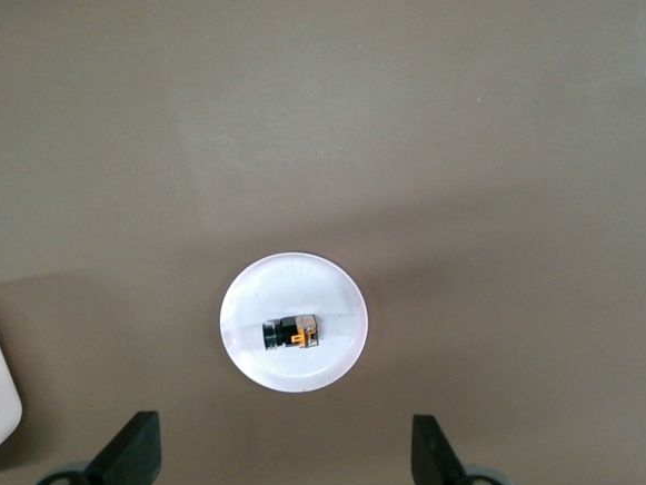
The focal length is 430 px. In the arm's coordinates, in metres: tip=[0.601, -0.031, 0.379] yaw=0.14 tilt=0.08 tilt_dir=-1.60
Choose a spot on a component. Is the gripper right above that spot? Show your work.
Component: at (297, 330)
Spot straight below the gripper: (310, 260)
Error right in the image: about -0.018 m
Error up in the image: about -0.083 m
Image right, in the arm's axes = (cos(yaw), sin(yaw)) = (cos(0.14), sin(0.14)) = (0.990, 0.140)
Image up, in the arm's axes = (-sin(yaw), cos(yaw)) = (-0.140, 0.990)
Move = error right * image right + error up * image up = -0.018 * (0.990, 0.140) + (-0.083) * (-0.140, 0.990) = (-0.006, -0.085) m
New position = tip + move = (0.601, -0.031) + (-0.006, -0.085) = (0.595, -0.116) m
Length of the move = sqrt((-0.006)^2 + (-0.085)^2) = 0.085 m
Lined up (within 0.02 m)? 0.085 >= 0.02, so no
